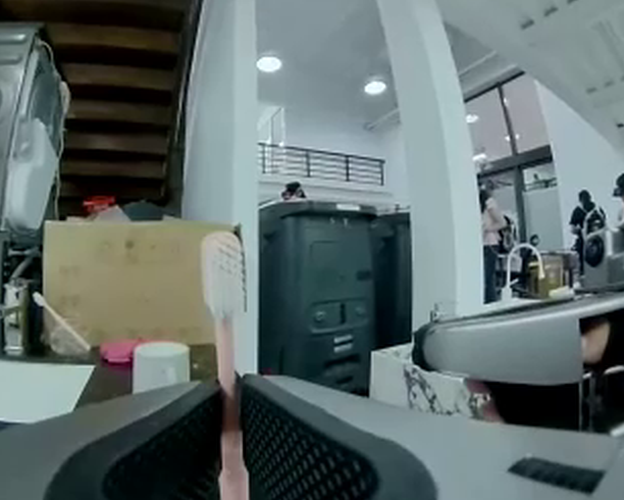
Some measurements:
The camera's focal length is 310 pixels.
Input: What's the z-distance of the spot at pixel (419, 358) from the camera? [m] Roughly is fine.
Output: Somewhere near 0.16 meters.
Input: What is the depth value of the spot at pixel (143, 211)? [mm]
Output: 1415 millimeters.
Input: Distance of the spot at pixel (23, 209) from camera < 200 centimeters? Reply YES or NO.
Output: YES
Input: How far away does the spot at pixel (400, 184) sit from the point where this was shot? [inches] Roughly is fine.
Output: The spot at pixel (400, 184) sits about 212 inches away.
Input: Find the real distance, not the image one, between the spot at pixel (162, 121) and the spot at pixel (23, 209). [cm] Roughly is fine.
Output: roughly 140 centimeters
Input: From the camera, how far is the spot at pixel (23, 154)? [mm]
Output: 767 millimeters from the camera.
